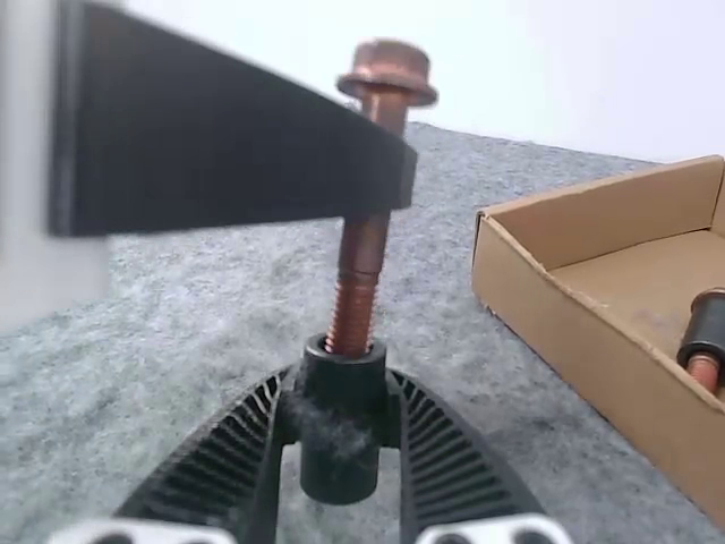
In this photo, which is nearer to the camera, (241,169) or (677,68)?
(241,169)

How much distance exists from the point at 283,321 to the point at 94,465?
9.2cm

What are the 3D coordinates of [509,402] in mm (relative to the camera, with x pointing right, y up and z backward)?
(50, -48, -188)

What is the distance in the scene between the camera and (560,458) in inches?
6.62

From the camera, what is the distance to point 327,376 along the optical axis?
4.31 inches

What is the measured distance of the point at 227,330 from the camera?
0.231 metres

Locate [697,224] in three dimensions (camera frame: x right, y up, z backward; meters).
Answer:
(0.169, 0.025, -0.268)

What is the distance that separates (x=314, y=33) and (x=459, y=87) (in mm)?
162

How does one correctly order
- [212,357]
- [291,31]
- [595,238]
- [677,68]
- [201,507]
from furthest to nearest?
1. [291,31]
2. [677,68]
3. [595,238]
4. [212,357]
5. [201,507]

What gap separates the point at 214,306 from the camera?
0.246 metres

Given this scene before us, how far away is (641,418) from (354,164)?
132 mm

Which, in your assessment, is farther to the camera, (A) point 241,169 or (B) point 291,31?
(B) point 291,31

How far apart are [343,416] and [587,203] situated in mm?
180

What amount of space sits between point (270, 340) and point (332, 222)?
0.110 m

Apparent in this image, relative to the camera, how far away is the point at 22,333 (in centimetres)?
22.9

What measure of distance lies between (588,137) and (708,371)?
0.857ft

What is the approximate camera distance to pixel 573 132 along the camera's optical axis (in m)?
0.397

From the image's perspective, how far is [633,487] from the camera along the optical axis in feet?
0.519

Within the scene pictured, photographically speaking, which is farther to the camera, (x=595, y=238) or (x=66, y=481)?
(x=595, y=238)

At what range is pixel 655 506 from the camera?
15.3cm

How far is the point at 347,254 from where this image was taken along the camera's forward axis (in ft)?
0.349

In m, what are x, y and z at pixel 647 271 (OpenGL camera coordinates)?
(0.133, 0.001, -0.249)

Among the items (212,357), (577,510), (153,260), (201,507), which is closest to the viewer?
(201,507)
